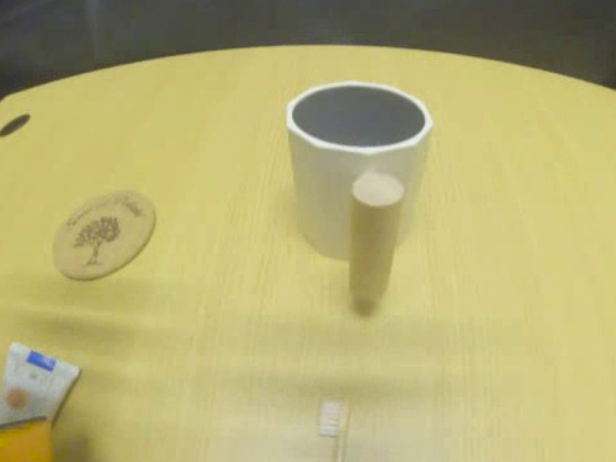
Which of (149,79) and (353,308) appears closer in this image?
(353,308)

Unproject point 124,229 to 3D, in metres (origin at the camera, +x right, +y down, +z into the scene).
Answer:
(-0.139, -0.007, 0.293)

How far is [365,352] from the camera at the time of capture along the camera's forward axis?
21.7 centimetres

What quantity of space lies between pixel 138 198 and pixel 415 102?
226 mm

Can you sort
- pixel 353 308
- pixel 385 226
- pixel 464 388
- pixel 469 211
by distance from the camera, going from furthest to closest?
pixel 469 211
pixel 353 308
pixel 464 388
pixel 385 226

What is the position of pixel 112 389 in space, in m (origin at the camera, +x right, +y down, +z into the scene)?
(-0.117, 0.101, 0.206)

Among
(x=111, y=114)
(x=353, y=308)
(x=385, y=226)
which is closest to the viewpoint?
(x=385, y=226)

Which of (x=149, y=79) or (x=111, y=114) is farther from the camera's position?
(x=149, y=79)

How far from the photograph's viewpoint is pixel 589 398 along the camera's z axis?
0.183 m

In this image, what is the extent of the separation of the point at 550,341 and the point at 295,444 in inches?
6.61

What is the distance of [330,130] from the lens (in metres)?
0.259

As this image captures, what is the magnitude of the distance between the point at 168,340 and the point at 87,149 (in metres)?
0.279

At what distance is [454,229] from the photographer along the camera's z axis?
10.96 inches

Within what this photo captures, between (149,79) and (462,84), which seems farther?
(149,79)

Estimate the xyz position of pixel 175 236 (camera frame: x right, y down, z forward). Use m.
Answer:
(-0.095, 0.002, 0.288)

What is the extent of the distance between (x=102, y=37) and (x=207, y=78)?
11.81 inches

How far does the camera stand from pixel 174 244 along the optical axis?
0.283 metres

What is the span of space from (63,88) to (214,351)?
578 mm

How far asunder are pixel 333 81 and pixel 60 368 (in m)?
0.415

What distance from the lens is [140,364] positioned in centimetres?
21.8

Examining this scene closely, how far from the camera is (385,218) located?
0.554 ft

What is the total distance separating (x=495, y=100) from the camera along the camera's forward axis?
41.5cm

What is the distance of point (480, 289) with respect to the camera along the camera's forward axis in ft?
0.793
